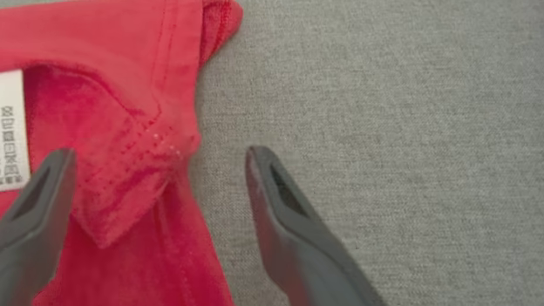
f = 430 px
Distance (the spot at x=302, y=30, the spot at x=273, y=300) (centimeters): 13.5
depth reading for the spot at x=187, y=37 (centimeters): 18.1
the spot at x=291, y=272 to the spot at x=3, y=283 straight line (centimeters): 5.3
